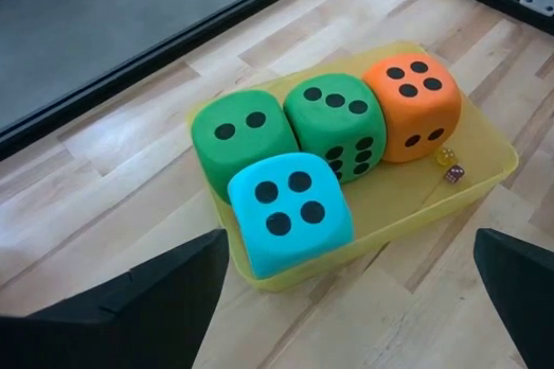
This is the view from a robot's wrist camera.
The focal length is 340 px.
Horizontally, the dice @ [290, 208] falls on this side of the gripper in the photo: left
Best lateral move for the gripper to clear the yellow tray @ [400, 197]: left.
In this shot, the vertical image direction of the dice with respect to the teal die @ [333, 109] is down.
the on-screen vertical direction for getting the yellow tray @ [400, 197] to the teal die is up
